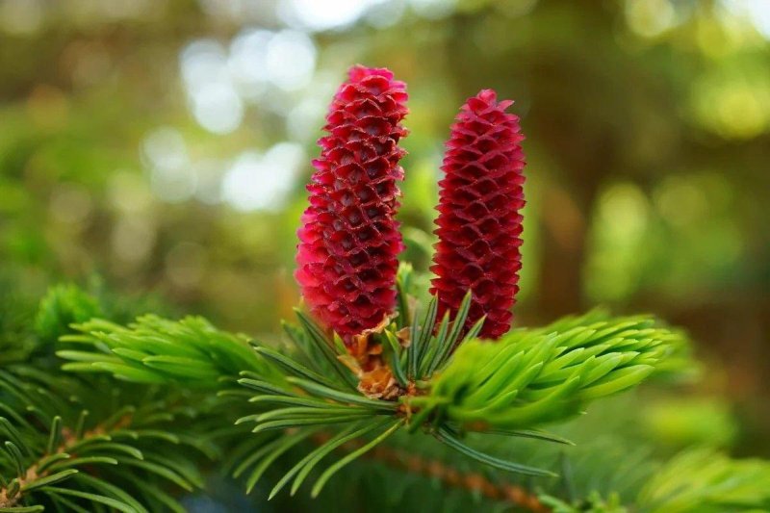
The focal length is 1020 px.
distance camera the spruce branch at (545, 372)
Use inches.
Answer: Its depth is about 7 in.
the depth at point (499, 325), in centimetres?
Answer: Roughly 20 cm from the viewpoint.
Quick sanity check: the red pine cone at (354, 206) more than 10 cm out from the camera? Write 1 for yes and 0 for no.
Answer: 1
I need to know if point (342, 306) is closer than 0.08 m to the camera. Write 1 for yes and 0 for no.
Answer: 0
